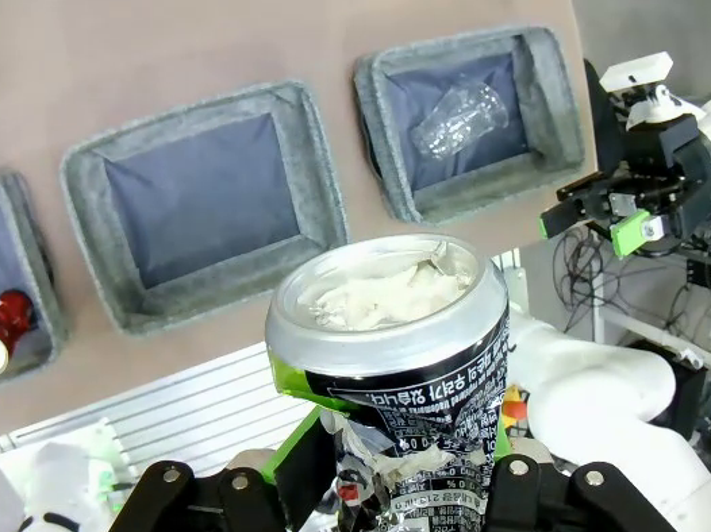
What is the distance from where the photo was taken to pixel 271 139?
574 millimetres

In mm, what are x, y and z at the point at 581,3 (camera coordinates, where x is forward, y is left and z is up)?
(1712, -940, 1121)

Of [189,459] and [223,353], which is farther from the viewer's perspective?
[189,459]

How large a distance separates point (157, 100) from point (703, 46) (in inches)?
112.49

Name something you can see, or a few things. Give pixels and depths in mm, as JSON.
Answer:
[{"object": "can", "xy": [391, 343], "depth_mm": 92}]

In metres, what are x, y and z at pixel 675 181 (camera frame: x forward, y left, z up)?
(0.350, -0.269, 0.074)

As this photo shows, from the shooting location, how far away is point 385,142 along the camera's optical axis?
0.57 meters

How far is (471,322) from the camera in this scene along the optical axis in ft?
0.32

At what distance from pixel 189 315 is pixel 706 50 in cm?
294.5

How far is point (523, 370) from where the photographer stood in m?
0.72

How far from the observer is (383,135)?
1.867 feet

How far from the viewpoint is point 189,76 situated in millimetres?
528

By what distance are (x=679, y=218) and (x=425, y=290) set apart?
33.2 cm

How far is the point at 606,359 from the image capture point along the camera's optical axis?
62.5 centimetres

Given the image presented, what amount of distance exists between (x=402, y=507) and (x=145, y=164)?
1.710 ft

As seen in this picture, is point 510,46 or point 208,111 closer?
point 208,111

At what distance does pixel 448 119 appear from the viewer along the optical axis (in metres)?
0.61
